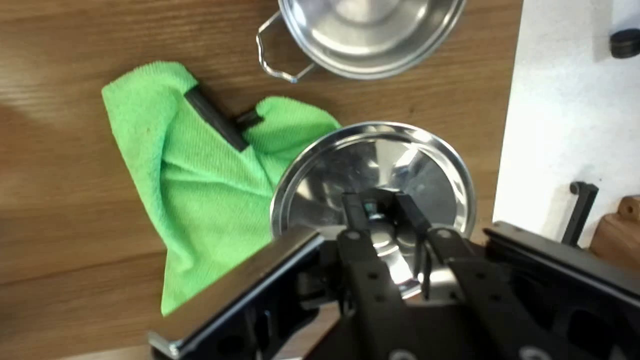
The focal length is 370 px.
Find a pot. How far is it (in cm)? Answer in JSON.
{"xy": [365, 38], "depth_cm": 21.8}
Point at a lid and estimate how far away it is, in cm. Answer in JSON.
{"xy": [385, 155], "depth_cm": 17.0}
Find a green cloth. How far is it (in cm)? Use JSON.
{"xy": [205, 184], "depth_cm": 25.9}
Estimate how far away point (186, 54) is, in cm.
22.4
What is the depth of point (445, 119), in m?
0.260
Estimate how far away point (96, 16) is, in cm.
21.0
